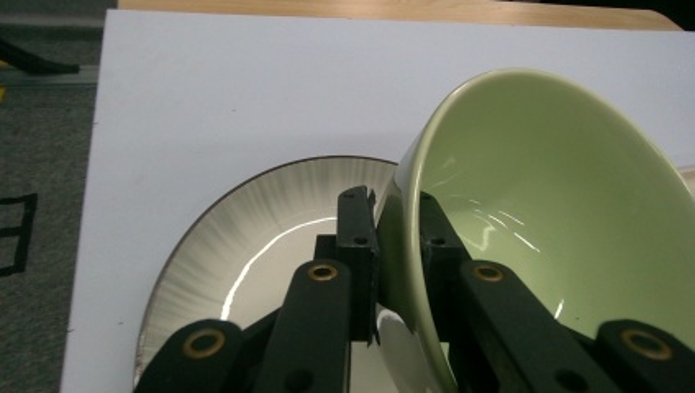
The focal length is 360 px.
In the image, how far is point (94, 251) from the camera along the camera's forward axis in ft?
0.554

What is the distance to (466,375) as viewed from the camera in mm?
66

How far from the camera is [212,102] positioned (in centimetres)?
23.7

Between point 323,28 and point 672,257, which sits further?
point 323,28

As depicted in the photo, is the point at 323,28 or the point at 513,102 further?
the point at 323,28

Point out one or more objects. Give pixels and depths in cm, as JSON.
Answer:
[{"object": "plate", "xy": [245, 246], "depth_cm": 17.5}, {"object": "bowl", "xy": [558, 220], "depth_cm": 13.7}]

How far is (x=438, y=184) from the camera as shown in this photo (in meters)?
0.132

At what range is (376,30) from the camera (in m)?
0.332

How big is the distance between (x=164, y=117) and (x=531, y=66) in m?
0.341

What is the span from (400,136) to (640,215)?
16.2cm

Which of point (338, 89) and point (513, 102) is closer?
point (513, 102)

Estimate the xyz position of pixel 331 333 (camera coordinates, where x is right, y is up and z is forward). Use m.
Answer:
(-0.002, -0.021, 0.055)

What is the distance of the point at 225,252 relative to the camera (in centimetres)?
16.8

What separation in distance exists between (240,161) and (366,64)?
0.481 ft

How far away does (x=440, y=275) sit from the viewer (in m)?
0.073

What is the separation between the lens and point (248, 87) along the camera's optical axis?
0.253m

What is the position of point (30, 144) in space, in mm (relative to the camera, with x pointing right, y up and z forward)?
(-747, 121, 833)
